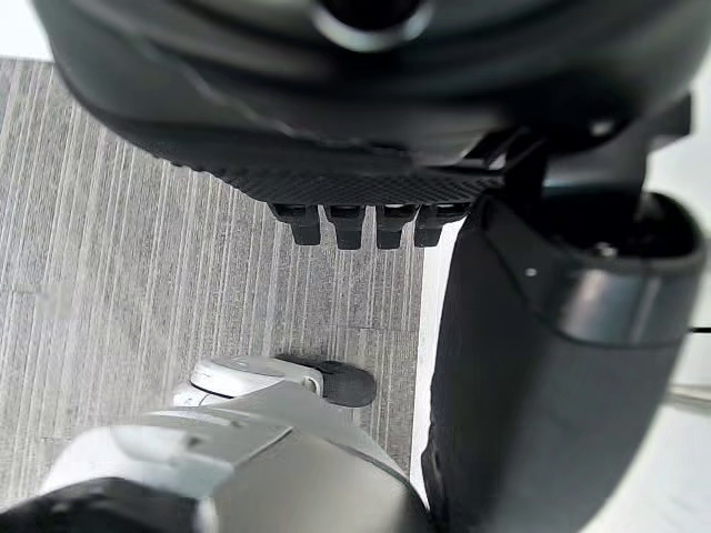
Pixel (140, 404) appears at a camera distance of 53.4 centimeters.
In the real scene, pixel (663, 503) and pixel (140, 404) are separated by 64.1 centimeters, point to point.
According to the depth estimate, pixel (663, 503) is 16.2 centimeters from the camera.
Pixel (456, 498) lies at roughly 7.4 centimeters from the camera.
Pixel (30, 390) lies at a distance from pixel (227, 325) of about 31.1 centimeters.
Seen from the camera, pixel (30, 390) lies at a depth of 51.2 centimeters.
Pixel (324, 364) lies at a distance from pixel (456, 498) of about 51.5 centimeters.
